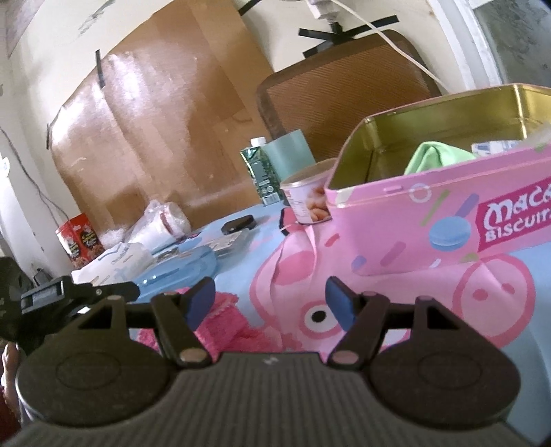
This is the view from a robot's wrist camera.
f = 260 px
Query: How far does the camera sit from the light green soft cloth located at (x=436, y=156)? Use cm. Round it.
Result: Close to 19 centimeters.
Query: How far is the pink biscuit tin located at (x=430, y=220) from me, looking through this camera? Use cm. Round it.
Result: I'd say 13 centimeters.
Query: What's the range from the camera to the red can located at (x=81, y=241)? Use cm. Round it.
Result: Estimated at 55 centimeters.
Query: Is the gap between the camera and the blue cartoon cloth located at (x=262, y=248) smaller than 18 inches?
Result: Yes
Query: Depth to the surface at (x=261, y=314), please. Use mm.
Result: About 184 millimeters from the camera.
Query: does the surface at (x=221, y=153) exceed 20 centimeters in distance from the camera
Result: Yes
